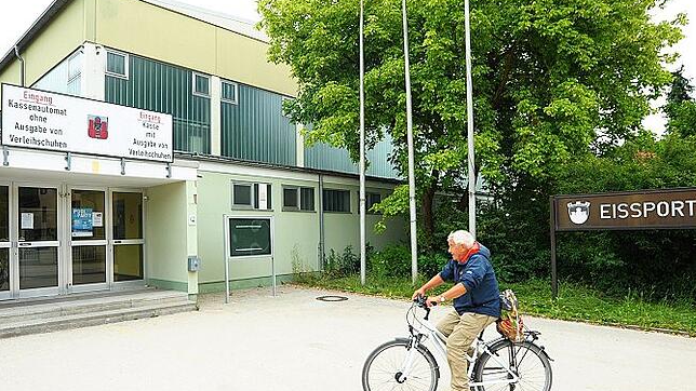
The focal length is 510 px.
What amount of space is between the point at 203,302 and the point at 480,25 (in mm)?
9254

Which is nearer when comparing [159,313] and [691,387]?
[691,387]

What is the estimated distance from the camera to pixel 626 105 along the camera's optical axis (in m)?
13.7

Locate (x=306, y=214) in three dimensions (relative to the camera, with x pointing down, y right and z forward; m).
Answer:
(0.56, -1.24, 15.23)

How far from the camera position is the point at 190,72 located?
15.6m

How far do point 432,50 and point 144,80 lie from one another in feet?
26.5

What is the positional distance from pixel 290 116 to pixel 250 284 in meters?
6.74

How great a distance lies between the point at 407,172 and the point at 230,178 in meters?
4.90

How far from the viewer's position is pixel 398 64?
1348 cm

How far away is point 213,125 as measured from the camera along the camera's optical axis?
15963mm

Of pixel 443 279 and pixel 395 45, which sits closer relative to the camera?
pixel 443 279

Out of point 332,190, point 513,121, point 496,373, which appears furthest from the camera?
point 332,190

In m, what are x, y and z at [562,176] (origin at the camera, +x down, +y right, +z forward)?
(-0.45, 5.10, 12.48)

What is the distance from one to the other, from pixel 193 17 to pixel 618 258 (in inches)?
526

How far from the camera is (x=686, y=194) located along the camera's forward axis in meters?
8.96

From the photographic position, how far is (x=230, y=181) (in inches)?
513

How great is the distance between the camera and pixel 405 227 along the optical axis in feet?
61.2

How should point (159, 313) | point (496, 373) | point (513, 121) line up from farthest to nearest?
point (513, 121), point (159, 313), point (496, 373)

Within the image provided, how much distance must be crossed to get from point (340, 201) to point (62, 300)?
29.9ft

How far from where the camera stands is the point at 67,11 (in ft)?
47.4

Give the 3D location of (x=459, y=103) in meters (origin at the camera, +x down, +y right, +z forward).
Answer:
(-2.36, 2.86, 13.33)

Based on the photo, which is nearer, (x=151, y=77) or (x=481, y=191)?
(x=151, y=77)

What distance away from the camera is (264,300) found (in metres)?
11.4
